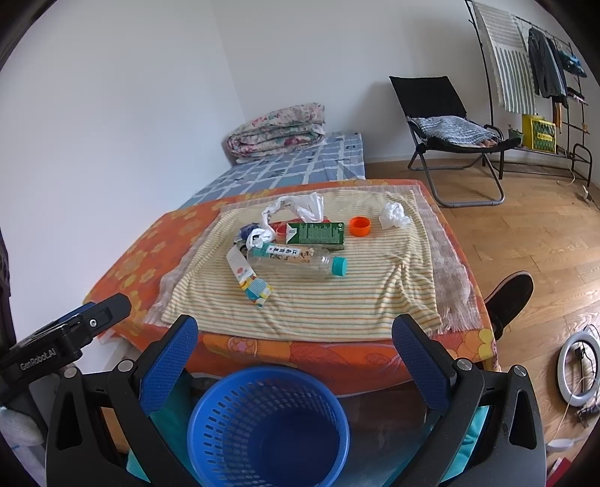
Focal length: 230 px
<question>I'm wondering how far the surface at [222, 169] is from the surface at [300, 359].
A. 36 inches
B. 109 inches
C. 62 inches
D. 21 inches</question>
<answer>C</answer>
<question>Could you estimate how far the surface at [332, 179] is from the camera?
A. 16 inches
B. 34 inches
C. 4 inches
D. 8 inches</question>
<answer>B</answer>
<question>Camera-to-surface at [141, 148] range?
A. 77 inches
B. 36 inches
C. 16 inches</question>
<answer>B</answer>
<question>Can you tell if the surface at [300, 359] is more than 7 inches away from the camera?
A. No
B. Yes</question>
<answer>B</answer>
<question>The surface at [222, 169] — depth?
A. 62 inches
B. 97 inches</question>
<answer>A</answer>
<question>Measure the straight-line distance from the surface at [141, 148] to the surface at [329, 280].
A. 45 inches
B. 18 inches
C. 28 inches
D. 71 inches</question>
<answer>A</answer>
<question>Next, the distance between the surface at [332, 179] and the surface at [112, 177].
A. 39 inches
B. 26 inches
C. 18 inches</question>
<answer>A</answer>
